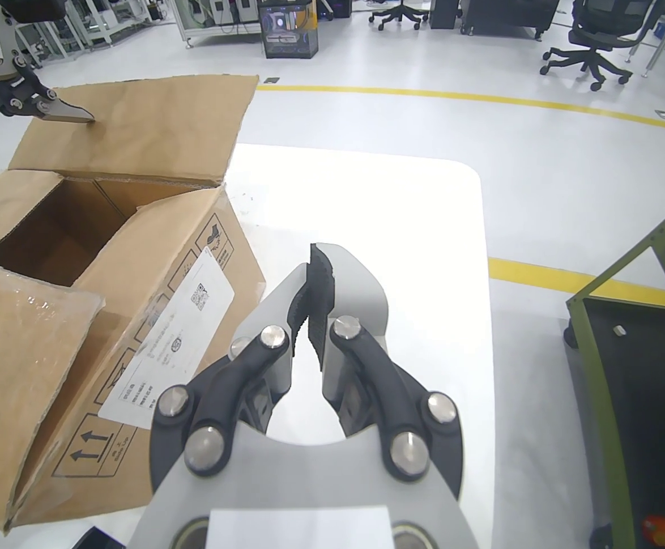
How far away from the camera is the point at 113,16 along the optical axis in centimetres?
305.6

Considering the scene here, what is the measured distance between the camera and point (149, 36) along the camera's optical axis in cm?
318.2

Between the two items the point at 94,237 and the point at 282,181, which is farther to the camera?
the point at 282,181

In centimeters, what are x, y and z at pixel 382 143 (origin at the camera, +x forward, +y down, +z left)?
(155.5, -75.8, -27.9)

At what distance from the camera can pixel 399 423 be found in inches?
2.62

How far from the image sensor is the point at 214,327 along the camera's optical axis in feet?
0.84

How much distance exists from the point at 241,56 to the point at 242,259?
314.3cm

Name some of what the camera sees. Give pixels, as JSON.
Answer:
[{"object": "green cart", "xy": [624, 372]}]

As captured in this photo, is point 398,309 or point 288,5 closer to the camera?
point 398,309

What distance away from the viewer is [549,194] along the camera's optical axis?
129.3 centimetres

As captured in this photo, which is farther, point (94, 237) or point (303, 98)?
point (303, 98)

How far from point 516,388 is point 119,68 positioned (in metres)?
4.25

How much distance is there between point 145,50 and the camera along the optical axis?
281.7 cm

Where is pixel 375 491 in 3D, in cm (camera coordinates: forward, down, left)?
(5.9, 4.7, -0.9)

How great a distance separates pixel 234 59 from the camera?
7.940 feet

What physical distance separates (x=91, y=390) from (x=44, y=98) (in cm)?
28.2

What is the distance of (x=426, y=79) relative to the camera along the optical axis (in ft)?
6.55

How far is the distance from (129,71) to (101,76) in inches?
13.29
